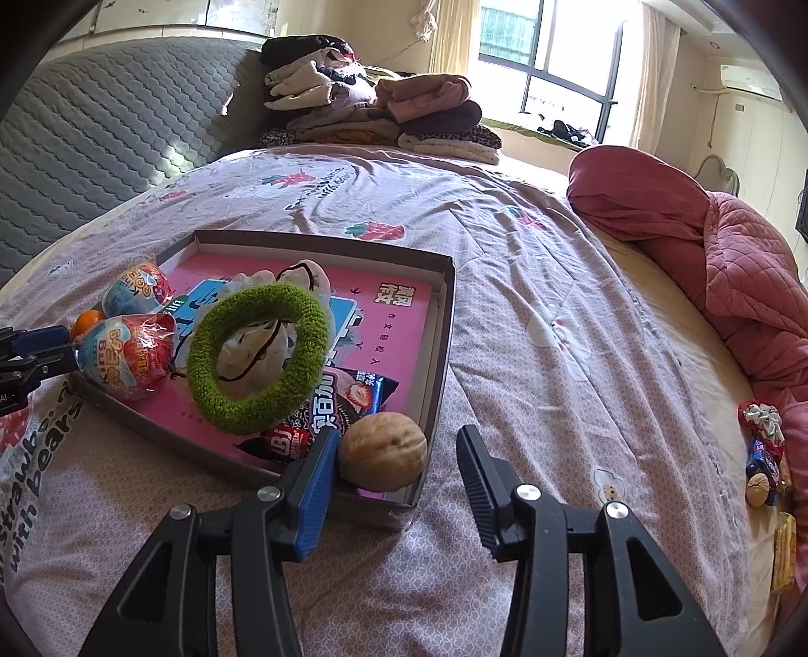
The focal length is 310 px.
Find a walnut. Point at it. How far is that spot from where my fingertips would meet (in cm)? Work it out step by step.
Where the fingertips would meet: at (403, 439), depth ≈ 12.9 cm
Walnut: at (382, 457), depth ≈ 10.7 cm
Forward = object depth - fingertip depth = 10.7 - 12.9 = -2.2 cm
Right of the fingertips ≈ -0.8 cm
Down from the fingertips ≈ 0.1 cm
Total distance = sqrt(forward^2 + right^2 + down^2) = sqrt((-2.2)^2 + (-0.8)^2 + 0.1^2) = 2.3 cm
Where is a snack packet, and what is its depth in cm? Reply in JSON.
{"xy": [348, 404], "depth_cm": 14.5}
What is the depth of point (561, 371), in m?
0.203
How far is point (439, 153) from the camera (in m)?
0.940
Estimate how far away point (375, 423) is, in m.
0.116
